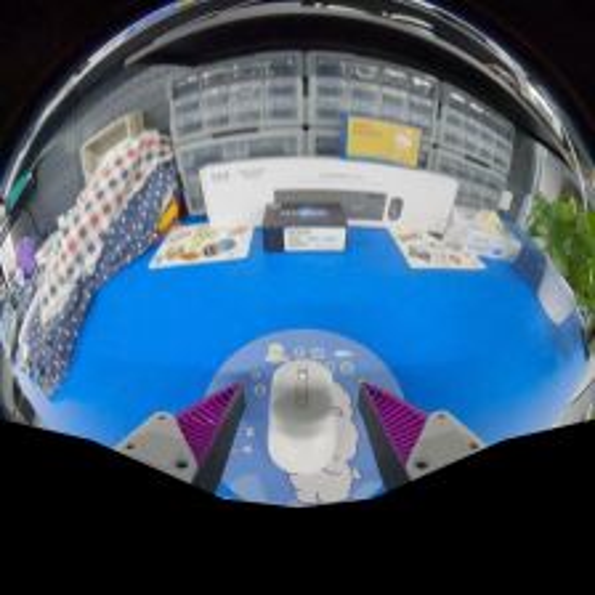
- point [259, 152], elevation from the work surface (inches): 5.8
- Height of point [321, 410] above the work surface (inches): 1.6
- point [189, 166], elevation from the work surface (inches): 5.6
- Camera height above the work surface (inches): 9.4
